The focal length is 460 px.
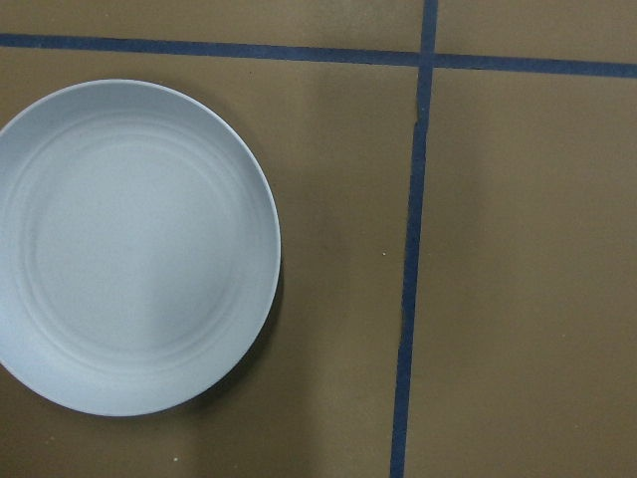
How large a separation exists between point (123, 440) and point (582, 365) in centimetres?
34.0

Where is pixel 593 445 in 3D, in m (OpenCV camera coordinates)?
(0.196, 0.149, 0.326)

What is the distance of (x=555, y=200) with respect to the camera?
0.325 meters

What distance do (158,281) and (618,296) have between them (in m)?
0.327

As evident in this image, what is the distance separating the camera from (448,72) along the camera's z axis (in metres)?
0.328

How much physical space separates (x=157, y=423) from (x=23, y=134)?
0.227 m

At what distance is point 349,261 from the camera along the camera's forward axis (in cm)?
33.3

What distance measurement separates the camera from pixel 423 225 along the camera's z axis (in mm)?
330

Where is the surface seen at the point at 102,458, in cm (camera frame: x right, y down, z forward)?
(-16.3, 16.7, 34.5)

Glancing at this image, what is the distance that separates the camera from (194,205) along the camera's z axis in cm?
32.8

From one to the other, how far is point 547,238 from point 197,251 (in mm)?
250

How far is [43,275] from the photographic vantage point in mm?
327

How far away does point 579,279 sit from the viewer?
32.5 centimetres

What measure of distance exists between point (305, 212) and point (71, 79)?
0.202 metres

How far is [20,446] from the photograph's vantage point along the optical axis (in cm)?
34.8

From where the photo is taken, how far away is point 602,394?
12.81 inches

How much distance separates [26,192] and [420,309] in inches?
11.48

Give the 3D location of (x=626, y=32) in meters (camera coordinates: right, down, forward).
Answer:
(0.217, -0.144, 0.321)
